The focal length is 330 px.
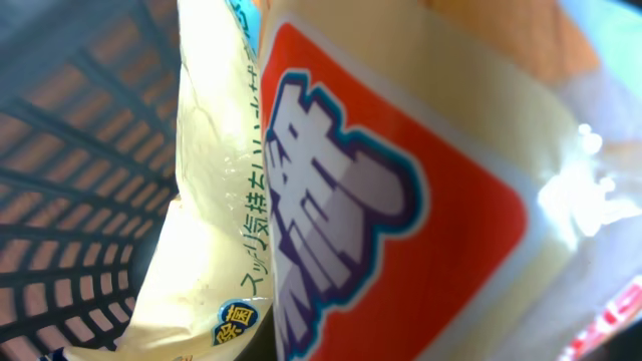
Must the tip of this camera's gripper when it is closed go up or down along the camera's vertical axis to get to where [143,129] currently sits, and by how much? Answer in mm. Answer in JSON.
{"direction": "up", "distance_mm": 77}

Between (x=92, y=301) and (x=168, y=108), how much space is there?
0.18m

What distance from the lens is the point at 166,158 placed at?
0.32 meters

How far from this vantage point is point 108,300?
0.956 ft

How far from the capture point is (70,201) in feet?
0.86

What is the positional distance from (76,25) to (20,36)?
0.03m

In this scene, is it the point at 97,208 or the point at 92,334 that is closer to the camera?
the point at 92,334

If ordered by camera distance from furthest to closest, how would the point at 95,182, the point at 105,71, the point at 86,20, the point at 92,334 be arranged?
the point at 95,182, the point at 92,334, the point at 105,71, the point at 86,20

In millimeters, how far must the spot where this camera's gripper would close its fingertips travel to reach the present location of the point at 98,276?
298

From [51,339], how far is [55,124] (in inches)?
5.71

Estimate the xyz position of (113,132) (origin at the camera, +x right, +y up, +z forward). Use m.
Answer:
(-0.160, 0.037, 0.248)

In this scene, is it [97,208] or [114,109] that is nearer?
[114,109]

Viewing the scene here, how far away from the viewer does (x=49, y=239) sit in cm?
26.1

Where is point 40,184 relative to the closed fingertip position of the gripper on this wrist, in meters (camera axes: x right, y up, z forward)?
(-0.200, 0.032, 0.135)

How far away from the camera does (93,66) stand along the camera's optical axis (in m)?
0.20

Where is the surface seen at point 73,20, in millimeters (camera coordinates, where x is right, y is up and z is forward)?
(-133, 86, 172)

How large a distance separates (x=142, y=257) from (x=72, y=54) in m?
0.24

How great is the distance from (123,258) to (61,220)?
9.3 cm

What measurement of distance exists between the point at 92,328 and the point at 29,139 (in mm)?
152

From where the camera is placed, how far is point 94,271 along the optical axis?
0.30 meters

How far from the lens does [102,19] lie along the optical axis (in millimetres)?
182

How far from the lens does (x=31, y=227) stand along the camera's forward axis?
244 millimetres

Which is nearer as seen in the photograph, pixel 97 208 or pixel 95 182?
pixel 95 182

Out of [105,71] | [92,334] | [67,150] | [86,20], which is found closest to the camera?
[86,20]

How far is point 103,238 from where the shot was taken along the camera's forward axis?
32.0 centimetres

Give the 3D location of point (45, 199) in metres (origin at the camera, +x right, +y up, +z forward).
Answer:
(-0.207, -0.013, 0.241)
